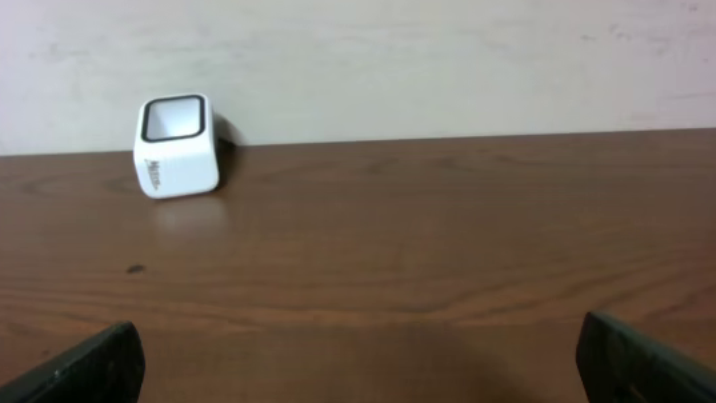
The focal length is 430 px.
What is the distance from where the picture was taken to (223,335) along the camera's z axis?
0.32 metres

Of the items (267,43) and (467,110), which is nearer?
(267,43)

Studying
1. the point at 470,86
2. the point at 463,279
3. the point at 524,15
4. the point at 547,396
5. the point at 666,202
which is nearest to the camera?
the point at 547,396

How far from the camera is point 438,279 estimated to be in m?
0.36

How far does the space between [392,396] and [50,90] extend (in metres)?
0.60

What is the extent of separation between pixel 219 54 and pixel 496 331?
0.46 meters

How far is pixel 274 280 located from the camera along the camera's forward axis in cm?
36.7

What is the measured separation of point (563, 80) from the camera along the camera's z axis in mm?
555

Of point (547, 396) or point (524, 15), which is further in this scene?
point (524, 15)

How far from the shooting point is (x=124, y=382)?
0.286 feet

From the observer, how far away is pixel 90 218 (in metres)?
0.47

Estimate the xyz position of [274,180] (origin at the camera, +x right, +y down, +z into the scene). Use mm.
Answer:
(-101, -25, 522)

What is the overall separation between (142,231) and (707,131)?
0.72 metres

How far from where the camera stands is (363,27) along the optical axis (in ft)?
1.73

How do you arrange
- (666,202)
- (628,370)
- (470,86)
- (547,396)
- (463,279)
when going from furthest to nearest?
(470,86)
(666,202)
(463,279)
(547,396)
(628,370)

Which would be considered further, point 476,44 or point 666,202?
point 476,44

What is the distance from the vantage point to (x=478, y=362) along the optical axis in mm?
287

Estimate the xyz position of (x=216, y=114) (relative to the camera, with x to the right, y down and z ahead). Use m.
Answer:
(-0.194, -0.120, 0.589)

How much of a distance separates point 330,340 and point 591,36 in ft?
1.57

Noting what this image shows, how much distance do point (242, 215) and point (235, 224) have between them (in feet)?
0.06

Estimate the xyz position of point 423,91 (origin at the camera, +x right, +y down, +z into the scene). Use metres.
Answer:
(0.085, -0.144, 0.567)

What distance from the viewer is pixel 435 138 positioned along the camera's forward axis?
0.60m

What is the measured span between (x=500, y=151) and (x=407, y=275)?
0.892 feet
